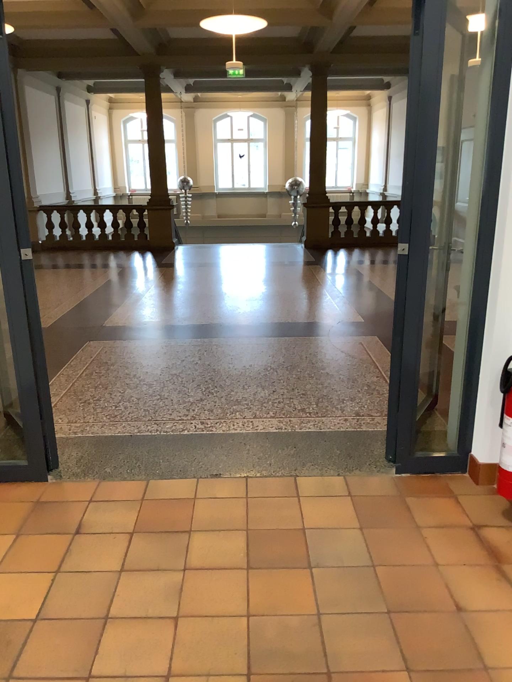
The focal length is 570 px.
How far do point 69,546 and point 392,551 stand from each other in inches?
53.4

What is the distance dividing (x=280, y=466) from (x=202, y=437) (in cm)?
58

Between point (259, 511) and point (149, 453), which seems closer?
point (259, 511)

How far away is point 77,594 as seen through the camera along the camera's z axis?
2.13m

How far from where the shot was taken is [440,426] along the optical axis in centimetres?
324

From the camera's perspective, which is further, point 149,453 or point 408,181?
point 149,453

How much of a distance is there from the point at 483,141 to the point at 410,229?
557 millimetres

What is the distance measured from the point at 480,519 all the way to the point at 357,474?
637 millimetres

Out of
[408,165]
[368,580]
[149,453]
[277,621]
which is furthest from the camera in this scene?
[149,453]

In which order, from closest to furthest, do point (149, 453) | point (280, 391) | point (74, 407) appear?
point (149, 453) < point (74, 407) < point (280, 391)

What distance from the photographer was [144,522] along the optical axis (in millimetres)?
2562

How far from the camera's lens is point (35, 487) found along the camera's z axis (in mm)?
2848

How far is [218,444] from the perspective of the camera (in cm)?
330

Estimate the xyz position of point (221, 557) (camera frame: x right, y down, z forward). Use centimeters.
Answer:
(-14, 92, 234)

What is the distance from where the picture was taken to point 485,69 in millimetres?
2549

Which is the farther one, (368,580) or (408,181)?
(408,181)

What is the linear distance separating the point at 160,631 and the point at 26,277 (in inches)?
64.8

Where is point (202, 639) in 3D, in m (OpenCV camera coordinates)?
(-0.18, 1.04, 1.93)

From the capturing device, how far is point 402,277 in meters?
2.76

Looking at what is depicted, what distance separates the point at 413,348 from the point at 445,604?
115 centimetres

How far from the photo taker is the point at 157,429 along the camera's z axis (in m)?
3.51

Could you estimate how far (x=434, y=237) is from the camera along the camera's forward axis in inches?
106

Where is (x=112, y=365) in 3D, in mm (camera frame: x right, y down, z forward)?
(-1174, 259, 4648)
